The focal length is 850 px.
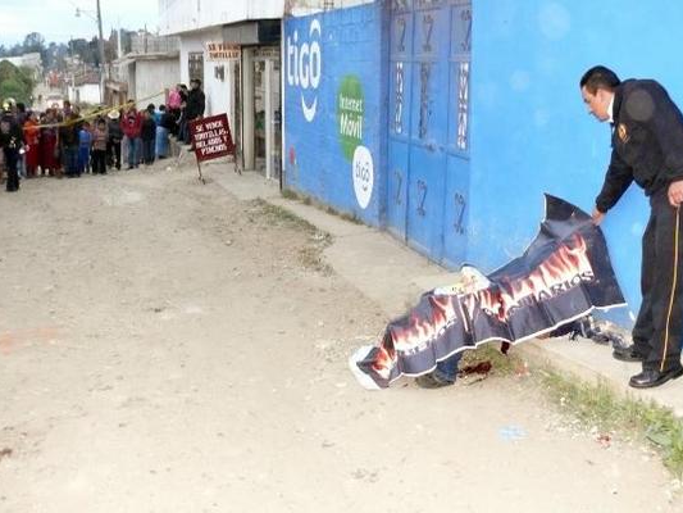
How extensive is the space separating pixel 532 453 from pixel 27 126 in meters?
16.1

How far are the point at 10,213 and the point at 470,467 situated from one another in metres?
11.1

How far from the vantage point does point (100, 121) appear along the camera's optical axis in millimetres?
19004

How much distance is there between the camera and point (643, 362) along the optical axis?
15.3 feet

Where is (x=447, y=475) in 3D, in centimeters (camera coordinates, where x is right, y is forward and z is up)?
(53, 425, -109)

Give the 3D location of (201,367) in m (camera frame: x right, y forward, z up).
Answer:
(-0.97, 5.89, -0.77)

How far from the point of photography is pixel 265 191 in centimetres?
1436

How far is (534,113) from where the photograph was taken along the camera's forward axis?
6.10 meters

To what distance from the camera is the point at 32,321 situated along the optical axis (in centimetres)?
714

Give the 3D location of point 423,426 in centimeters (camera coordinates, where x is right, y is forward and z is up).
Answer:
(46, 480, -96)

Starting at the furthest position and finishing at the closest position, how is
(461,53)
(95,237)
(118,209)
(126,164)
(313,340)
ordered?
(126,164), (118,209), (95,237), (461,53), (313,340)

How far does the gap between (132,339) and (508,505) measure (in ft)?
11.8

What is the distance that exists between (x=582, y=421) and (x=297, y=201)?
8.83m

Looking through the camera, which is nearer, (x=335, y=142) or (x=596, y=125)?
(x=596, y=125)

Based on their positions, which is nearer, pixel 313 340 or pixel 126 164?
pixel 313 340

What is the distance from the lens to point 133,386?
18.1 ft

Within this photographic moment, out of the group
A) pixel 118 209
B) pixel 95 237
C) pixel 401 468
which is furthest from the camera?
pixel 118 209

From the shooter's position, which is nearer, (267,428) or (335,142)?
(267,428)

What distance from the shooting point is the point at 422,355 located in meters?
5.24

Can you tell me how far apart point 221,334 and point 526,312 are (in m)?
2.54

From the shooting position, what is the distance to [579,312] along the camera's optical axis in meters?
5.17

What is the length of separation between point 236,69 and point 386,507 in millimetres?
14607

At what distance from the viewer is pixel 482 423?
480 centimetres
